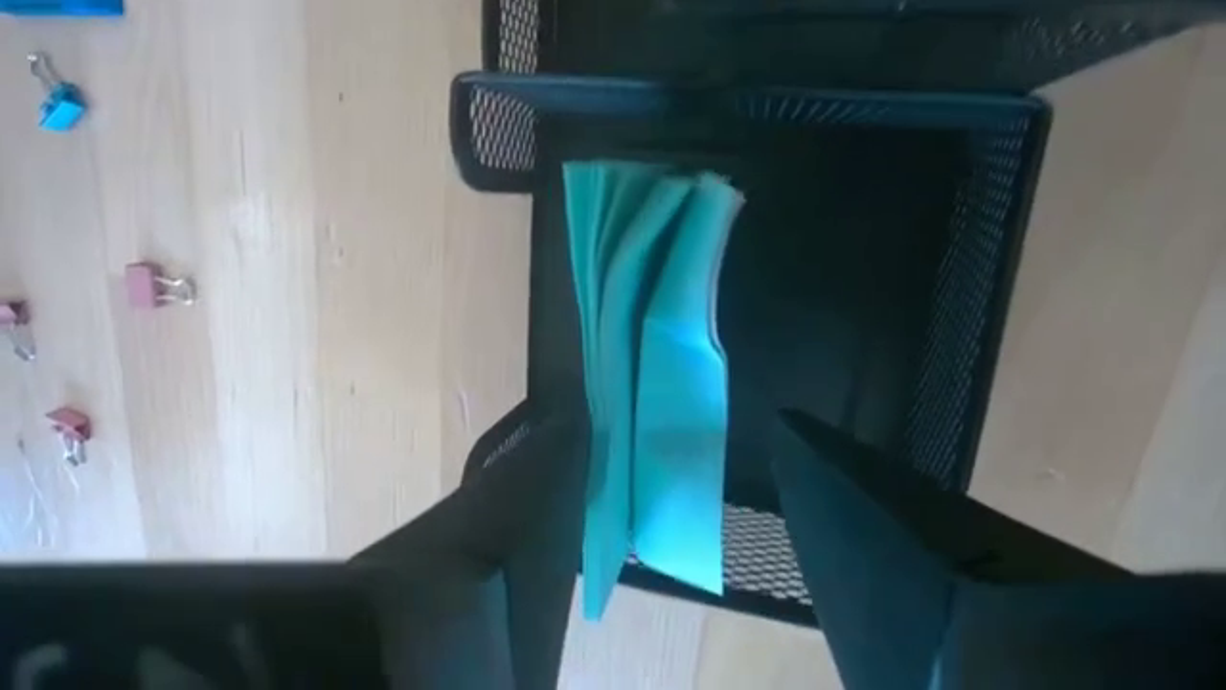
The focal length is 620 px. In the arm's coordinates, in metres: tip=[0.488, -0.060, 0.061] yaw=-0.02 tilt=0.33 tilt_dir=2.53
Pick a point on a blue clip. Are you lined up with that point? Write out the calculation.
Blue clip: at (66, 98)
Where the gripper would land: (671, 450)
Gap right in the picture ≈ -0.217 m
Gap up in the picture ≈ 0.083 m
Picture right, in the arm's axes = (cos(yaw), sin(yaw)) = (cos(-0.02), sin(-0.02)) = (1.000, -0.020)
Picture up, in the arm's axes = (-sin(yaw), cos(yaw)) = (0.020, 1.000)
Move = gap right × picture right + gap up × picture up = -0.217 × (1.000, -0.020) + 0.083 × (0.020, 1.000) = (-0.215, 0.087) m
New position = tip + move = (0.488, -0.060) + (-0.215, 0.087) = (0.273, 0.027) m
Length of the move = √((-0.215)² + 0.087²) = 0.232 m
Lined up (within 0.02 m)? 0.232 ≥ 0.02, so no
